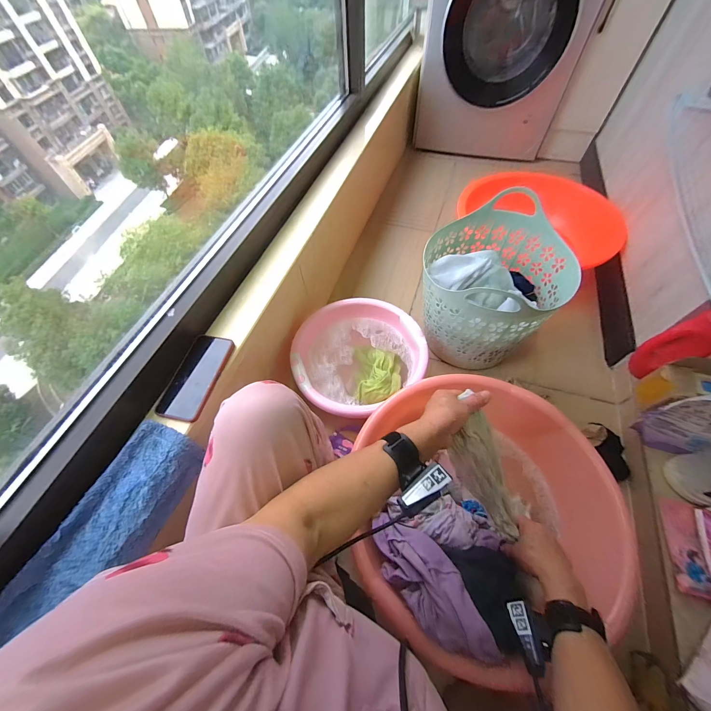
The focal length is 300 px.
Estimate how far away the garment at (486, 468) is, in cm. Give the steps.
Endpoints: (463, 424), (512, 542)
True span ≈ 21.2 cm
Apparent span = sqrt((512 - 463)^2 + (542 - 424)^2) = 128 px
Depth = focal length * true span / apparent span = 300 * 21.2 / 128 = 49.7 cm
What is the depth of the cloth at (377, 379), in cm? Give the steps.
Endpoints: (373, 347), (373, 404)
True span ≈ 14.6 cm
Apparent span = 404 - 347 = 57 px
Depth = focal length * true span / apparent span = 300 * 14.6 / 57 = 76.8 cm
